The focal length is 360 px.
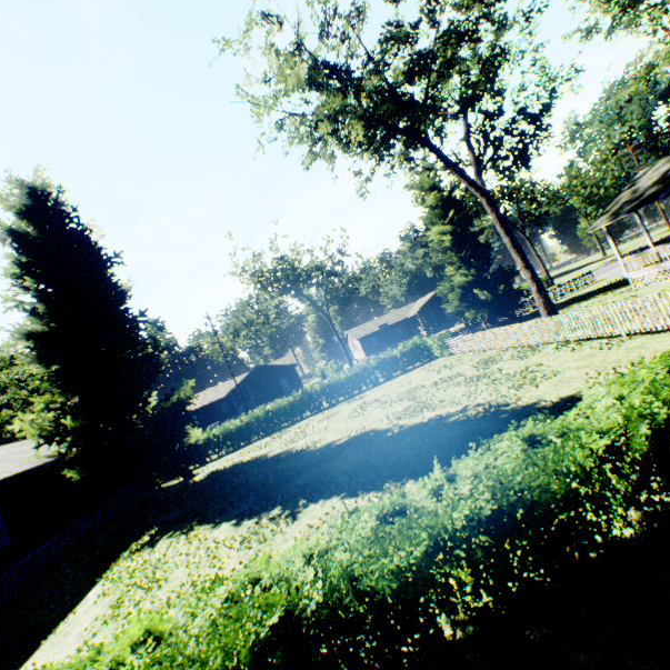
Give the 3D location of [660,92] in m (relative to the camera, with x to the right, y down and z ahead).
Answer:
(68.04, -50.65, 74.87)

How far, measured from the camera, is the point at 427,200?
31.3 meters

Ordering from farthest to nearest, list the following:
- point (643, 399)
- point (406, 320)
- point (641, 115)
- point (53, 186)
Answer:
1. point (641, 115)
2. point (406, 320)
3. point (53, 186)
4. point (643, 399)

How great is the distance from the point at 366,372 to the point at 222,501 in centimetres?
1696

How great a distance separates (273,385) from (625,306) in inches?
1978

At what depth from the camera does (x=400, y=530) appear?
383 centimetres

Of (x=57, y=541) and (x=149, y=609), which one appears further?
(x=57, y=541)

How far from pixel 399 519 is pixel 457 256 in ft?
96.4

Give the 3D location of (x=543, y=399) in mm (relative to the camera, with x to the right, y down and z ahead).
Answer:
(6274, 1933, 10785)

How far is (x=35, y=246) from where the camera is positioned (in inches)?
750

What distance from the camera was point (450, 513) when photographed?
3.98 m

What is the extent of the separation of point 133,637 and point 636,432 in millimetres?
6482

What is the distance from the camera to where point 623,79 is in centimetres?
7216

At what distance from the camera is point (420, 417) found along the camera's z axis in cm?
1466

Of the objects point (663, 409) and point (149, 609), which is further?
point (149, 609)

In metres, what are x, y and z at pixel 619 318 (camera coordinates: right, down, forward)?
(10.56, -0.62, 13.34)

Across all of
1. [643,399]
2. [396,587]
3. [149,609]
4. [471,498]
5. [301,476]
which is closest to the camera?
[396,587]

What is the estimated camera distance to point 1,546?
46.4 ft

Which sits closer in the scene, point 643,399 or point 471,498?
point 471,498

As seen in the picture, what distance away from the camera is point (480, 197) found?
19.2m

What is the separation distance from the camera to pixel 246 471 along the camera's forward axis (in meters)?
18.4

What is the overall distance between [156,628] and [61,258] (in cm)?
2146

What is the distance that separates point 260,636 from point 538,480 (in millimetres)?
3344
